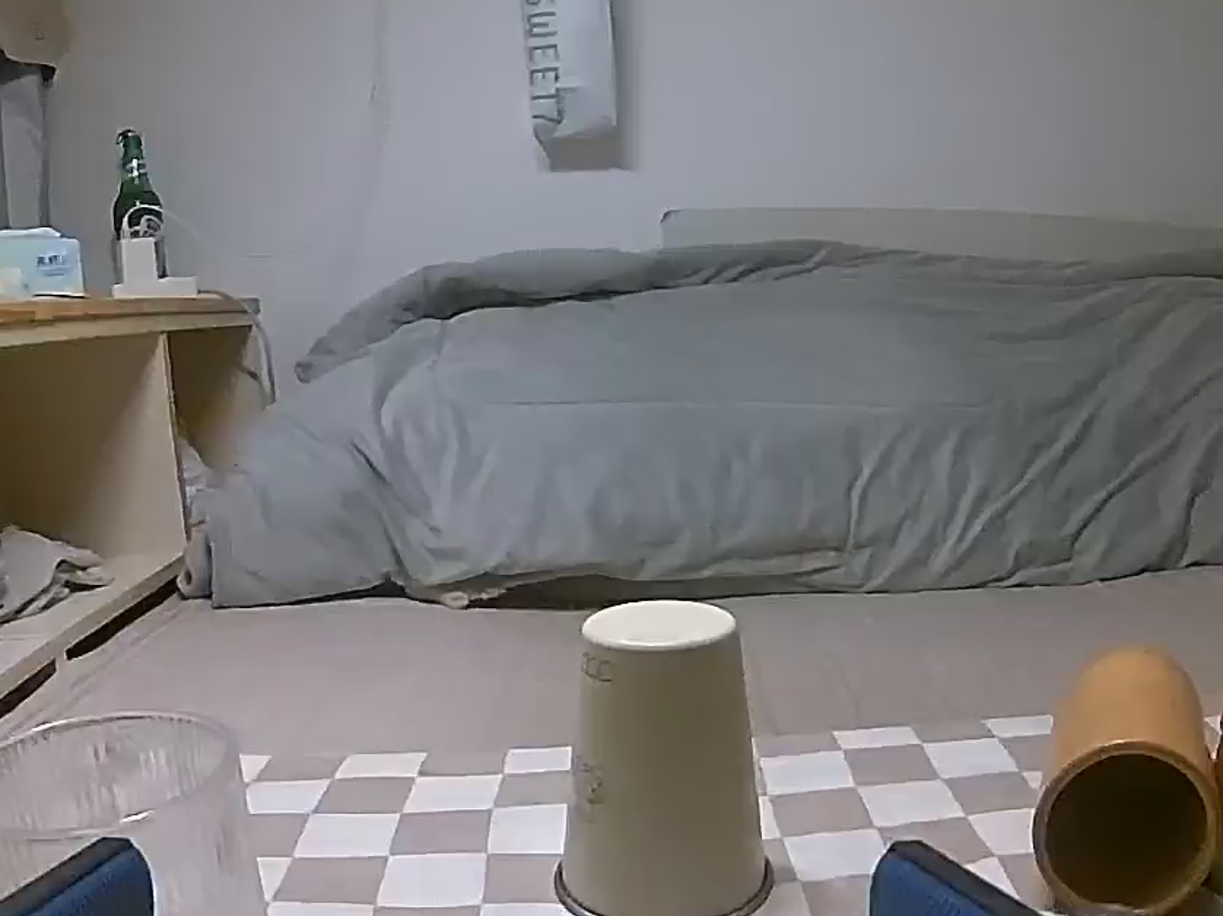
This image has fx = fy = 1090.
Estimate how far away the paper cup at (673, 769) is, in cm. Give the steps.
True span ≈ 6.6 cm
Edges: (571, 769), (753, 769)
Apparent span = 753 - 571 = 182 px
Depth = focal length · true span / apparent span = 1090 · 6.6 / 182 = 39.5 cm
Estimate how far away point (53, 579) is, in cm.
98.7
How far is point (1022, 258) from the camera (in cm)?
134.1
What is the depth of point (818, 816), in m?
0.45
